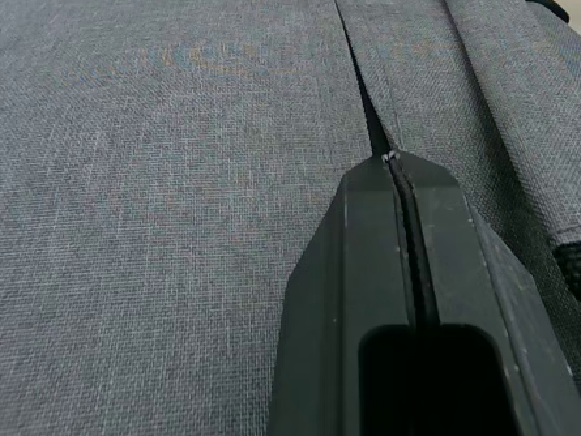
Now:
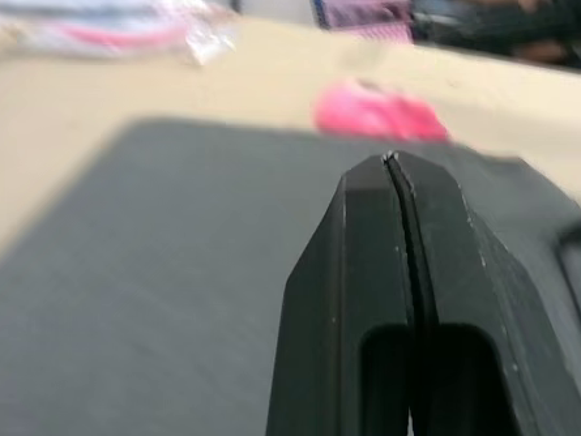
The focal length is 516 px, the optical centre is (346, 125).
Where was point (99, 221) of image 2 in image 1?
out of view
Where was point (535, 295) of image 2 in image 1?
on the gripper
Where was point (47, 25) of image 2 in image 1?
out of view
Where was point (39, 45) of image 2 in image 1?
out of view
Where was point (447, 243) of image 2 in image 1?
on the gripper
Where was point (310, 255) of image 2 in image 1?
on the gripper
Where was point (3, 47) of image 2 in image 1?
out of view
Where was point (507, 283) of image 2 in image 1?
on the gripper
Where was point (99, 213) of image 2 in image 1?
out of view
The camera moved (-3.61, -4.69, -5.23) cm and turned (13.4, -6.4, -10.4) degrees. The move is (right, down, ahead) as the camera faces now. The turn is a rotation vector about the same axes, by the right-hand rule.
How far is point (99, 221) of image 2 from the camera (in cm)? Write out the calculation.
Same point in image 1: out of view, so can't triangulate
Depth ≈ 26.5 cm
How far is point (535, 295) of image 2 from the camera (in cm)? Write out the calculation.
Same point in image 1: it moves with the camera, so can't triangulate
Depth ≈ 6.7 cm
